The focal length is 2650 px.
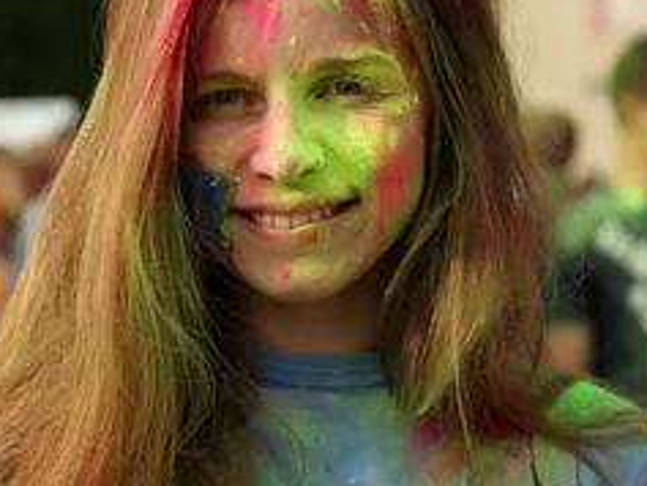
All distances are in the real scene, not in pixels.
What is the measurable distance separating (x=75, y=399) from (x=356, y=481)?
24 cm

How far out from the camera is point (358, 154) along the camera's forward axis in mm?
2178

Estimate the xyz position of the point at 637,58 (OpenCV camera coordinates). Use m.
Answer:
(0.69, -0.40, 5.87)

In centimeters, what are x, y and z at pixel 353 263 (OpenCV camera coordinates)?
(2, 2, 218)

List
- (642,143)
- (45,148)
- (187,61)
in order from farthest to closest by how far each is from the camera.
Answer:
(45,148) → (642,143) → (187,61)

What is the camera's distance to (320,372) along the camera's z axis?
220cm

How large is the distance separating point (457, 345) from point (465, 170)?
0.16 meters

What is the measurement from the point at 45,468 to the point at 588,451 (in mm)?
449

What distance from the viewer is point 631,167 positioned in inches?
232

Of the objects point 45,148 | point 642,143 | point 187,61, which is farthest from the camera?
point 45,148

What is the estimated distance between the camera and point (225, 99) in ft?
7.20

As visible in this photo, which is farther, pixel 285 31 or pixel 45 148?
pixel 45 148

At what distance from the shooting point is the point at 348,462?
215cm

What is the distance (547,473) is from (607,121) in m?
20.5

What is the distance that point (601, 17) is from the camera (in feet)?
73.2

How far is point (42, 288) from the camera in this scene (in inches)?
87.0

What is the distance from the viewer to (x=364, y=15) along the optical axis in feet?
7.12

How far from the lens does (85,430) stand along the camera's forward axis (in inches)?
82.8

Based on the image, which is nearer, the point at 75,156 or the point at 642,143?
the point at 75,156

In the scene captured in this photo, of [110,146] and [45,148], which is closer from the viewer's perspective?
[110,146]

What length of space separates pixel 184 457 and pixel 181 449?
0.05 ft

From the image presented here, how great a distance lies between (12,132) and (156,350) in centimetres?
1935

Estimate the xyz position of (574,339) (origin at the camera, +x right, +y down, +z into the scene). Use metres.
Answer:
(0.53, 0.20, 5.59)
